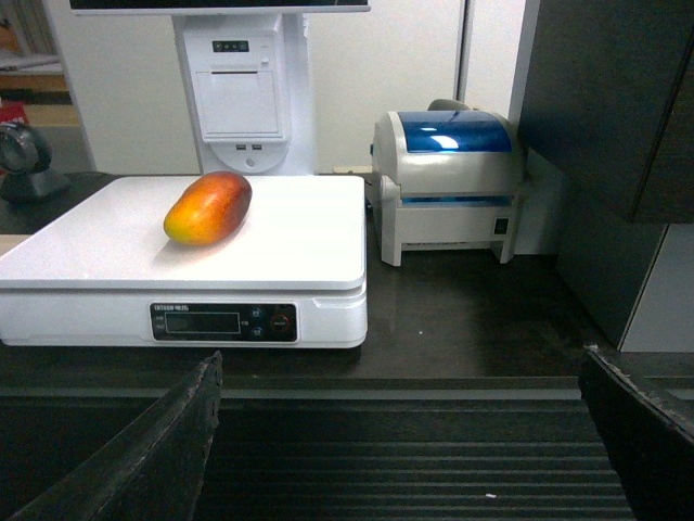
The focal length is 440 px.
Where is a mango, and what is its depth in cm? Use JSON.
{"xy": [209, 207], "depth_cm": 40.9}
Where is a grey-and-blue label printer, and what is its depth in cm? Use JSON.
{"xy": [447, 185], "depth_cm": 51.4}
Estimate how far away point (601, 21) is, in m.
0.339
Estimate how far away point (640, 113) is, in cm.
29.2
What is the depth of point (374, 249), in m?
0.617
